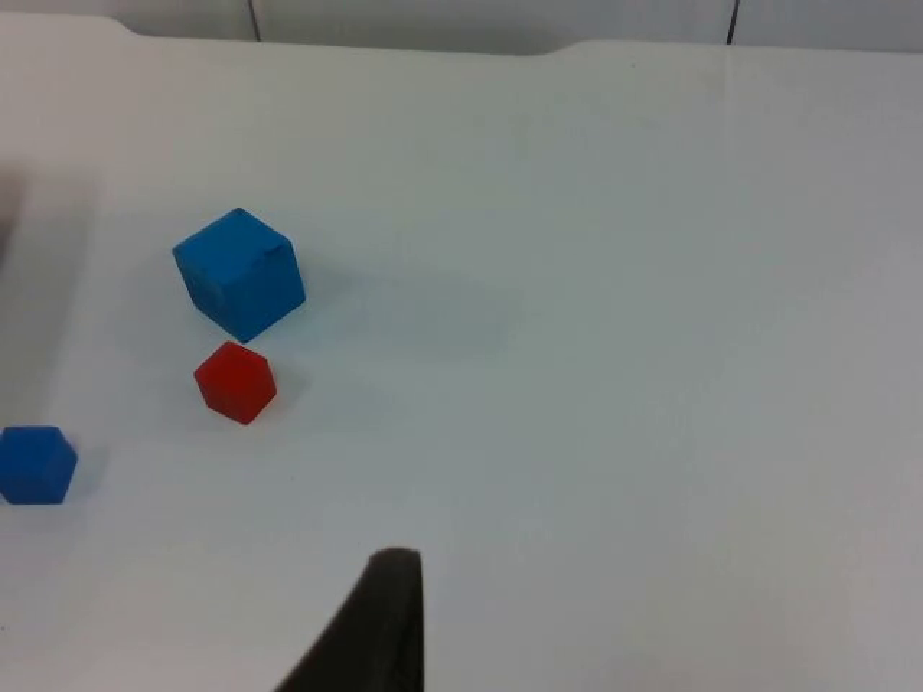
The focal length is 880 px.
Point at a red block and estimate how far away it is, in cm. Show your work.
Location: (234, 381)
Edges: (210, 356), (263, 409)
Size in the image = sqrt((263 - 210)**2 + (409 - 356)**2) = 75 px
Real size ~ 4.1 cm
Distance from the camera = focal length * real size / size in the image = 880 * 4.1 / 75 = 48.1 cm
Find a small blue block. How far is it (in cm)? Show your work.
Location: (36, 464)
Edges: (39, 426), (39, 503)
Size in the image = 503 - 426 = 77 px
Real size ~ 4.0 cm
Distance from the camera = focal length * real size / size in the image = 880 * 4.0 / 77 = 45.7 cm
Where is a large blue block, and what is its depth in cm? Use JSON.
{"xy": [241, 273], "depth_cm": 48.9}
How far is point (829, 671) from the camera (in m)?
0.39
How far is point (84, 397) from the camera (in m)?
0.50
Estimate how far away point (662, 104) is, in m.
0.67
